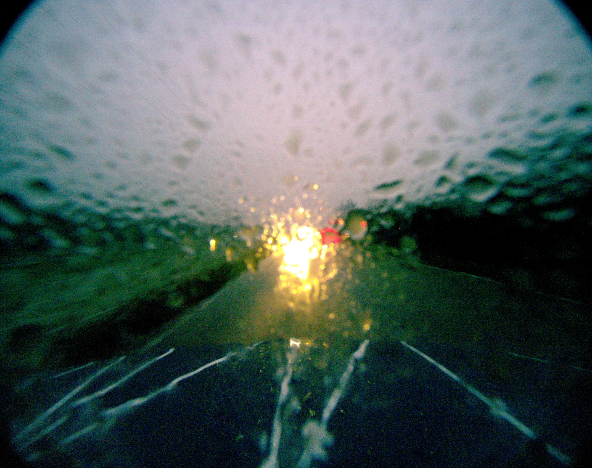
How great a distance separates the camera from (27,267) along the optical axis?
36.4 meters

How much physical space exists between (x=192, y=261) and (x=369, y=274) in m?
39.7

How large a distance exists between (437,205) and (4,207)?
374 feet

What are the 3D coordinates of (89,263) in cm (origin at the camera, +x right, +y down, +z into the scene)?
(-4068, 534, 4072)

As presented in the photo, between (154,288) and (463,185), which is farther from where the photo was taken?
(154,288)

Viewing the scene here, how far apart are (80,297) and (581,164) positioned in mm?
33469

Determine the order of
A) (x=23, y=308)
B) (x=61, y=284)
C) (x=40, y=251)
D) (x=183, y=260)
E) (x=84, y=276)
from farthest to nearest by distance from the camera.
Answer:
(x=40, y=251) > (x=183, y=260) > (x=84, y=276) > (x=61, y=284) > (x=23, y=308)

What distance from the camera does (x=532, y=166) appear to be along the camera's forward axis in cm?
936

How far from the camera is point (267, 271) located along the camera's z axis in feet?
31.8

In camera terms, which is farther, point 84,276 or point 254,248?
point 254,248

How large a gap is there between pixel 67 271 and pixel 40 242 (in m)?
74.9

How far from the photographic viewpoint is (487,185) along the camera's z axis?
12.4 metres

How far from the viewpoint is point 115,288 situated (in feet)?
68.0

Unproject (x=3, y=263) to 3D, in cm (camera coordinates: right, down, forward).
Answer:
(-5764, 532, 4082)

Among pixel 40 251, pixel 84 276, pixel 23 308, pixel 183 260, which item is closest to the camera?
pixel 23 308

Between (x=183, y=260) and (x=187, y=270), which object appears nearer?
(x=187, y=270)

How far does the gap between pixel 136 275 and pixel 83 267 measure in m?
18.6

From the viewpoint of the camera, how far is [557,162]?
8.70m

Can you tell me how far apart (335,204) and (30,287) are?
3553cm

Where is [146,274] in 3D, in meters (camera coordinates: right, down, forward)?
(-20.36, 5.15, 28.13)

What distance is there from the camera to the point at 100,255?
54.1m

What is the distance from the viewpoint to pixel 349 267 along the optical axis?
1025cm

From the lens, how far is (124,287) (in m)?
21.0
